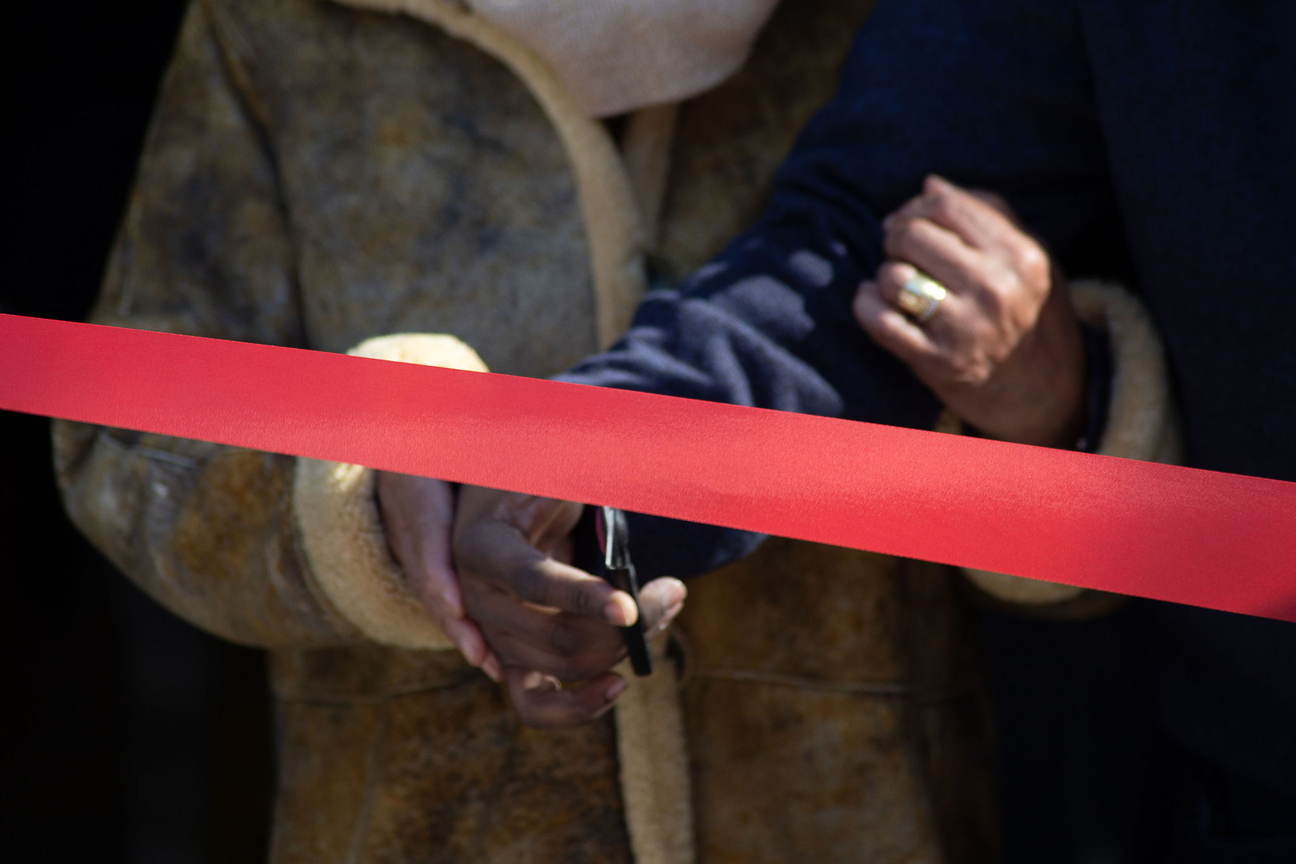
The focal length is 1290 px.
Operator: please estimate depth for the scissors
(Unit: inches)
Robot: Depth: 18 inches.
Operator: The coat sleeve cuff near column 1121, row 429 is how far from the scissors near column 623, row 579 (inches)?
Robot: Estimated: 10 inches.
